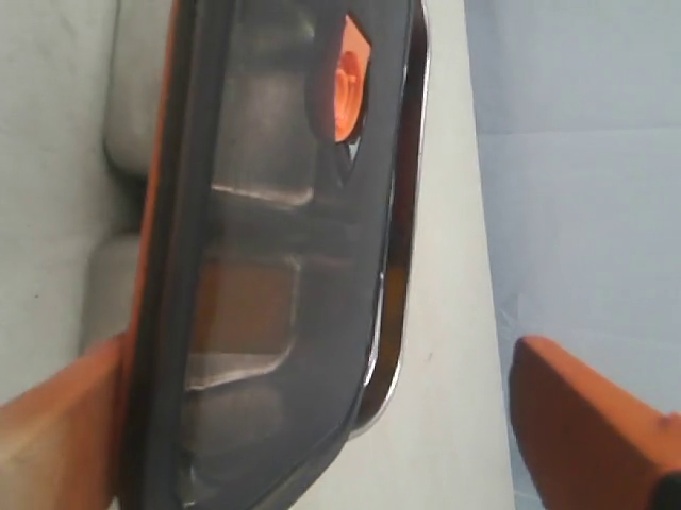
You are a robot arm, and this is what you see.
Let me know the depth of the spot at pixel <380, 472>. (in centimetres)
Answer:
Roughly 39.9 centimetres from the viewpoint.
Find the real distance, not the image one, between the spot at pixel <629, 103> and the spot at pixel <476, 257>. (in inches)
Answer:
About 8.3 inches, straight-line.
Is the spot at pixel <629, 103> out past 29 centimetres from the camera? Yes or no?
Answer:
yes
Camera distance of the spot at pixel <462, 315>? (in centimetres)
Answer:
Looks like 54.6 centimetres.
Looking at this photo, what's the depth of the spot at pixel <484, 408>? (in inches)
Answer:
It's 24.8 inches away.
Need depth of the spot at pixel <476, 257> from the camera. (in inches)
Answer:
Roughly 22.9 inches.
